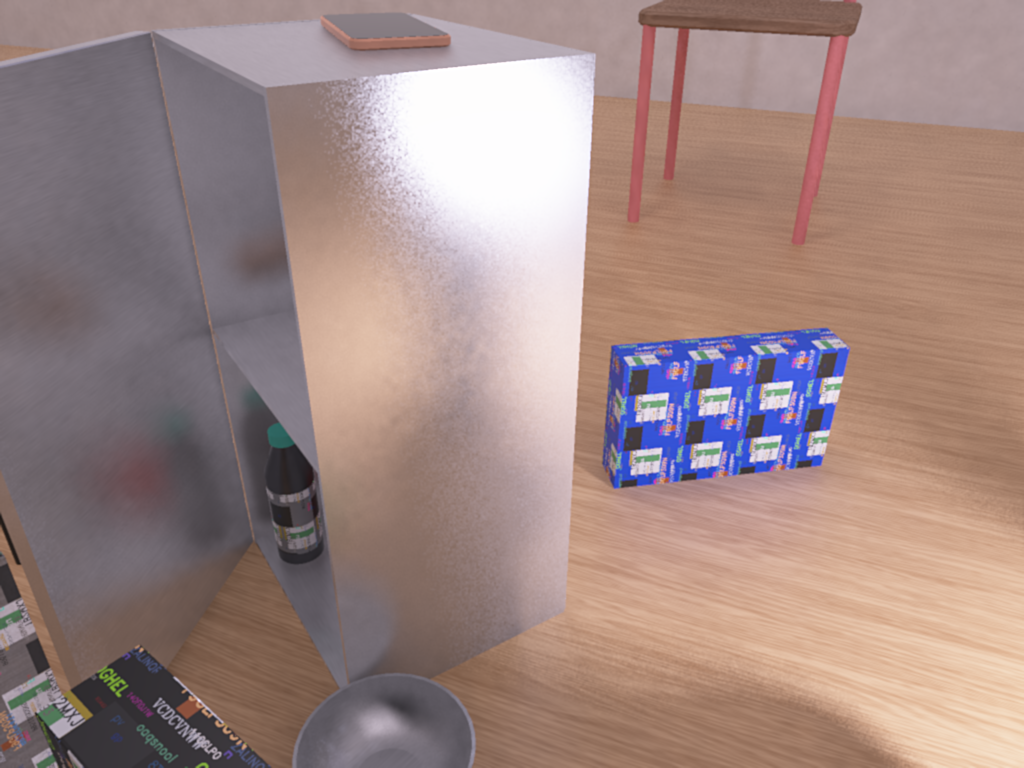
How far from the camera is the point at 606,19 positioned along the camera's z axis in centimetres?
308.7

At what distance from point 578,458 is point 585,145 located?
57.0 centimetres

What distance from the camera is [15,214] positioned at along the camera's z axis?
21.83 inches

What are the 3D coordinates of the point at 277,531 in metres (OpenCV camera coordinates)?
(-0.261, 0.164, 0.906)

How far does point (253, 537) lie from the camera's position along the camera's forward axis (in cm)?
96.0

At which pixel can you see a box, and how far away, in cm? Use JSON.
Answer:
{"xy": [720, 405], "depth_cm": 101.7}

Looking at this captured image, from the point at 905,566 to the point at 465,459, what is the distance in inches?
22.28

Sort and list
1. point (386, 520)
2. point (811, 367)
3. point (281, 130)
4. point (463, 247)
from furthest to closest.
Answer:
1. point (811, 367)
2. point (386, 520)
3. point (463, 247)
4. point (281, 130)

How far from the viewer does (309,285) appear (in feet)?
1.78

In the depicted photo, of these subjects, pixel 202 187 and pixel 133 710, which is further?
pixel 202 187

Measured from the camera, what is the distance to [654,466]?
1.05 m

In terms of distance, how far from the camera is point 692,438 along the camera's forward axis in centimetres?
103.5

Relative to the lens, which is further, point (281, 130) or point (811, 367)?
point (811, 367)

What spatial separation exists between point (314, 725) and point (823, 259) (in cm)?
145.1

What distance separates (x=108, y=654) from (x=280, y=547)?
9.27 inches

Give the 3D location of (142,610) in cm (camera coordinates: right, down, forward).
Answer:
(-34.0, 20.8, 74.9)

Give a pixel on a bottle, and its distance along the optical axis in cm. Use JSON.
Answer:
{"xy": [292, 499], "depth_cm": 87.6}

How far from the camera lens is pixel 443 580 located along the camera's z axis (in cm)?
74.2

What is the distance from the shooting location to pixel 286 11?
3573 mm
